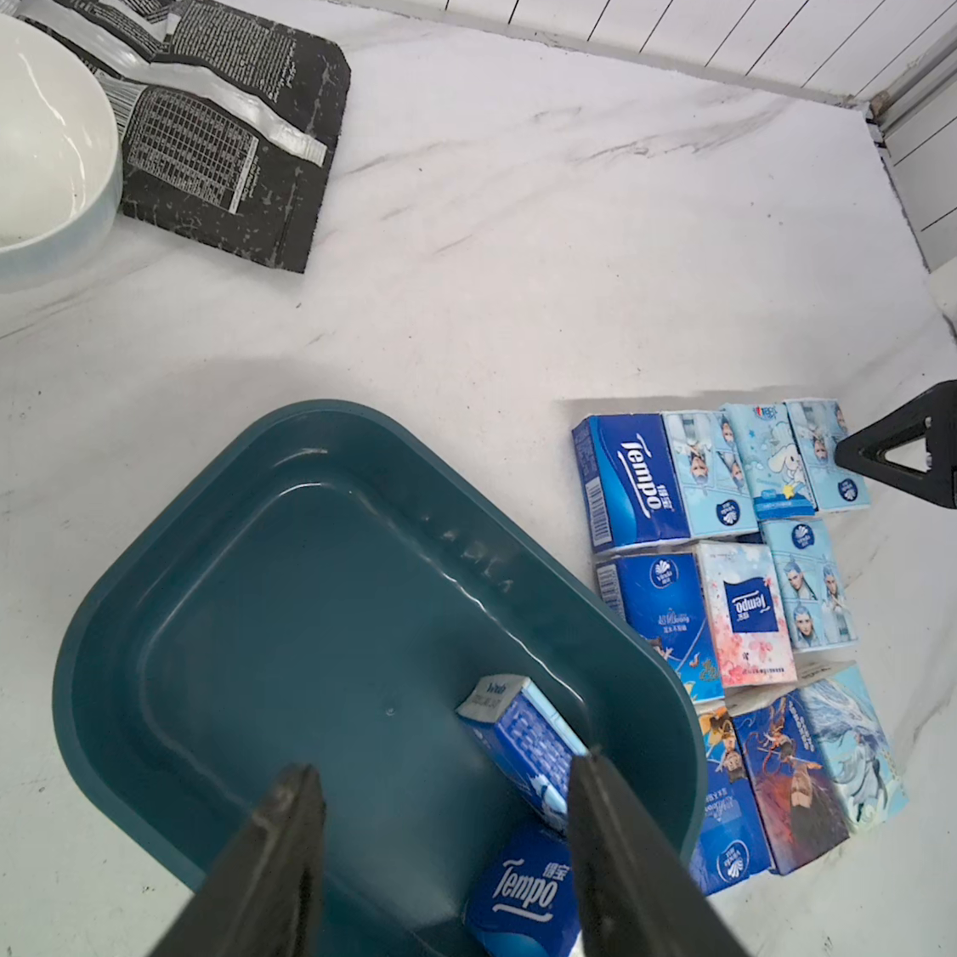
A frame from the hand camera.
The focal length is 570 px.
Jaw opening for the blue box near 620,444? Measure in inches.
2.1 inches
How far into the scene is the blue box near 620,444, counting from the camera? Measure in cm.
32.8 centimetres
